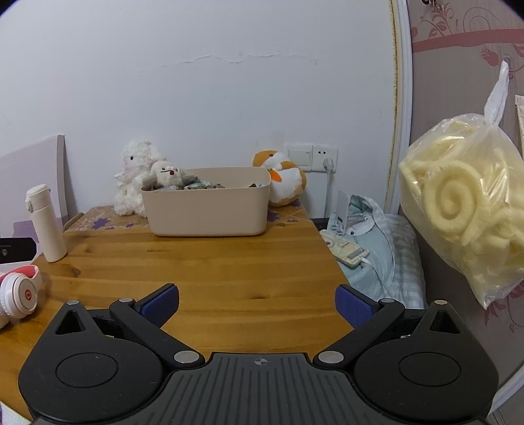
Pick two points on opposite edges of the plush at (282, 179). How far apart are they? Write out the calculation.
True size ~ 16.6 cm
Edge pixels: (270, 150), (292, 201)
Size in pixels = sqrt((292 - 270)**2 + (201 - 150)**2) = 56 px
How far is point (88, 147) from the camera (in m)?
0.66
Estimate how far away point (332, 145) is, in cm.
74.5
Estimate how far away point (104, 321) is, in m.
0.07
